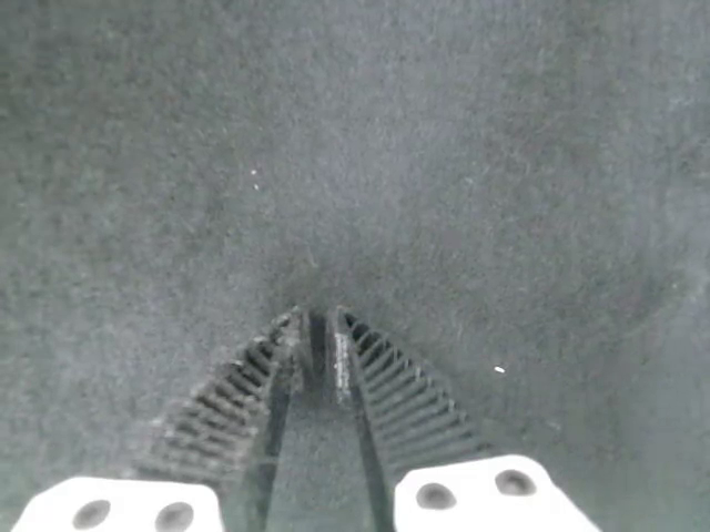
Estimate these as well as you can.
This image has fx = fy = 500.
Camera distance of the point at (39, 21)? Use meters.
0.11

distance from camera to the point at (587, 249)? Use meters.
0.14

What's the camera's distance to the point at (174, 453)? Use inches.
3

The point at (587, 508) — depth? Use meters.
0.14

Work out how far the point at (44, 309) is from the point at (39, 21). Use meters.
0.06

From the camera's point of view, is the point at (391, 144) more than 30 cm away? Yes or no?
no

